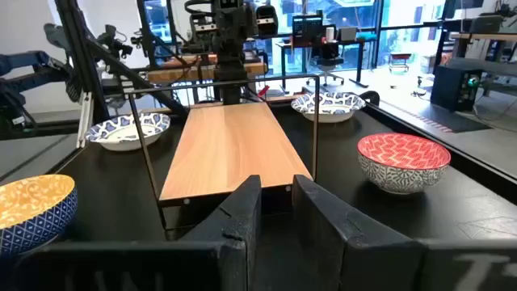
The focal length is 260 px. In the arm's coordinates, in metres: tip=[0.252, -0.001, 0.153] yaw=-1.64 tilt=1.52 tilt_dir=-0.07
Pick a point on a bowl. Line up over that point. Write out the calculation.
Bowl: at (390, 150)
Where the gripper would land: below the image
Error right in the image ~ 0.204 m
Error up in the image ~ 0.301 m
Image right, in the arm's axes = (cos(yaw), sin(yaw)) = (cos(-1.64), sin(-1.64)) = (-0.069, -0.998)
Image up, in the arm's axes = (-sin(yaw), cos(yaw)) = (0.998, -0.069)
Move = error right * image right + error up * image up = 0.204 * (-0.069, -0.998) + 0.301 * (0.998, -0.069) = (0.286, -0.224) m
New position = tip + move = (0.252, -0.001) + (0.286, -0.224) = (0.538, -0.225) m
Distance to move = sqrt(0.286**2 + (-0.224)**2) = 0.363 m
Lined up before moving (within 0.02 m)? 0.363 >= 0.02, so no
